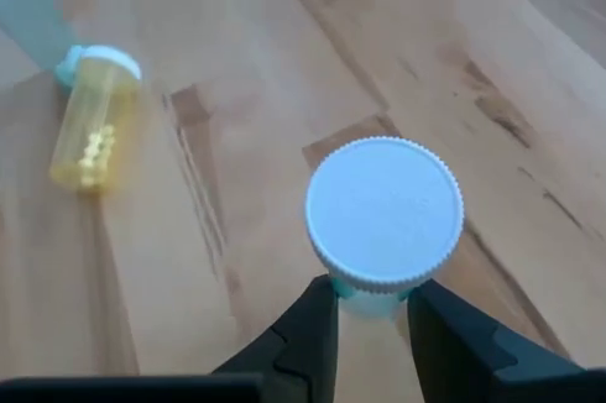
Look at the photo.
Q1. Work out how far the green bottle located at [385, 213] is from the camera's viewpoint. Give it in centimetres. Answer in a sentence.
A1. From the lens, the green bottle located at [385, 213] is about 6.7 centimetres away.

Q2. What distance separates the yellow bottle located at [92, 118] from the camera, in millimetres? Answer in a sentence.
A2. The estimated depth of the yellow bottle located at [92, 118] from the camera is 182 millimetres.

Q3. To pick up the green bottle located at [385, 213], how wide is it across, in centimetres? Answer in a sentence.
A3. The real width of the green bottle located at [385, 213] is roughly 2.7 centimetres.

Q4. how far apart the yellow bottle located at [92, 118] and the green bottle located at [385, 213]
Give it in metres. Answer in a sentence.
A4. A straight line from the yellow bottle located at [92, 118] to the green bottle located at [385, 213] would be 0.173 metres long.

